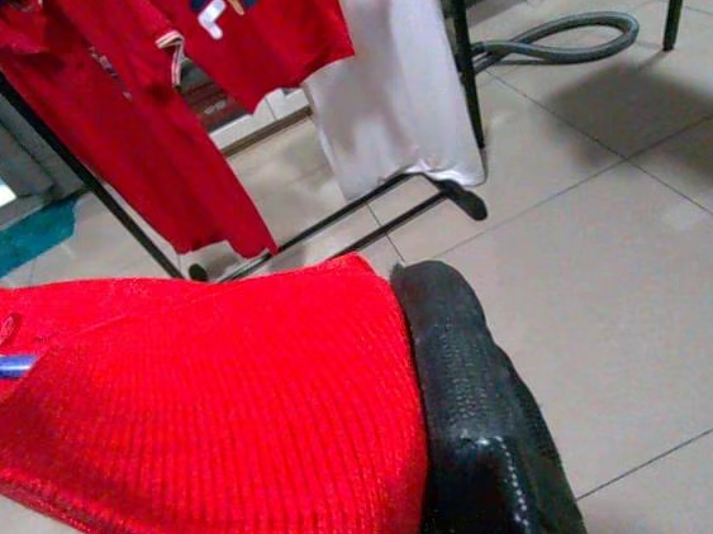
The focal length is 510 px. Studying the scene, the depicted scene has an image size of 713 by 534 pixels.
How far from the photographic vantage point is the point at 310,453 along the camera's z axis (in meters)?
0.057

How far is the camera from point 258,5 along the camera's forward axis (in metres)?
0.801

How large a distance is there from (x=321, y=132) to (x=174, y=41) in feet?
1.399

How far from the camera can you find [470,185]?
1109 mm

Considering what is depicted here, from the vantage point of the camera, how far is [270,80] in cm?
88.0

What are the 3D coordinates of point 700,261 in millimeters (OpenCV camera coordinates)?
(570, -10, 839)

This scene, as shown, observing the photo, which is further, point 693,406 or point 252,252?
point 252,252

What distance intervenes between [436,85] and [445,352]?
975 mm

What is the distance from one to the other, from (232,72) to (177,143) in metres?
0.177

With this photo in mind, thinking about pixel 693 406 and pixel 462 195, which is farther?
pixel 462 195

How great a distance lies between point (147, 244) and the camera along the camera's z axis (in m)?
1.024

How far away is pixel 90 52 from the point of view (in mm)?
789

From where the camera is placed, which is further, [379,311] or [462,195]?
[462,195]

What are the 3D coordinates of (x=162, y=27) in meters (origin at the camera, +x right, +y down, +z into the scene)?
(-0.268, -0.332, 0.688)

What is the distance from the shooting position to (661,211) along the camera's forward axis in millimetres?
912

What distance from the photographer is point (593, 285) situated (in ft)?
2.879

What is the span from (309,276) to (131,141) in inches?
37.16

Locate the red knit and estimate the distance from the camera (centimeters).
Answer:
[201, 406], 6.4 centimeters
